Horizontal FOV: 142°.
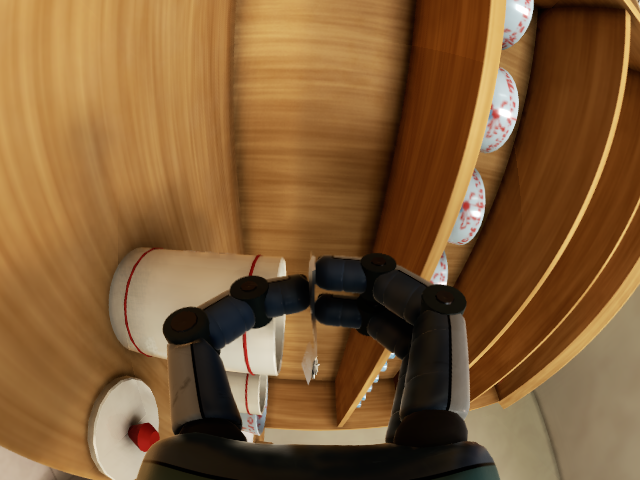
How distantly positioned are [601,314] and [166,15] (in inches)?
48.10

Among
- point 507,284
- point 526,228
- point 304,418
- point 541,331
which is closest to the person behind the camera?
point 526,228

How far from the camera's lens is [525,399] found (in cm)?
117.6

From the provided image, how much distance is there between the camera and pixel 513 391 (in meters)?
0.81

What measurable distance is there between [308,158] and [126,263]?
36.0cm

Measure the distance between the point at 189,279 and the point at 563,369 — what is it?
2077mm

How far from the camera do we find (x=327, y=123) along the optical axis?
0.41 m

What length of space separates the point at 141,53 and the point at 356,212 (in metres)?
0.45

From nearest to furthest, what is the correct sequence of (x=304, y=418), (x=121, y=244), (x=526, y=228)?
(x=121, y=244), (x=526, y=228), (x=304, y=418)

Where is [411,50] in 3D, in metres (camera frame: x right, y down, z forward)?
(0.150, -0.311, 0.324)

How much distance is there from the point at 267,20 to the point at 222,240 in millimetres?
373

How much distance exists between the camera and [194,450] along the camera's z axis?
31mm

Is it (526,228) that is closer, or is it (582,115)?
(582,115)

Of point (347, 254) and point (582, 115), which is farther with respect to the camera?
point (347, 254)

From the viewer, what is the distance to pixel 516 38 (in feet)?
0.60

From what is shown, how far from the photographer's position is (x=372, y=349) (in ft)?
1.67

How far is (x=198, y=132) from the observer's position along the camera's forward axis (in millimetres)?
269

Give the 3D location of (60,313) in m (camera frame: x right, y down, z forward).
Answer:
(-0.146, 0.041, 0.087)

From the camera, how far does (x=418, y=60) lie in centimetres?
30.4

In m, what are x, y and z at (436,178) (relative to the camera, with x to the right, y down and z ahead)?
(0.140, -0.074, 0.282)

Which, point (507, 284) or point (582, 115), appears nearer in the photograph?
point (582, 115)

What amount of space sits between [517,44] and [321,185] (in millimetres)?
503

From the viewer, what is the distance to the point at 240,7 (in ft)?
0.92
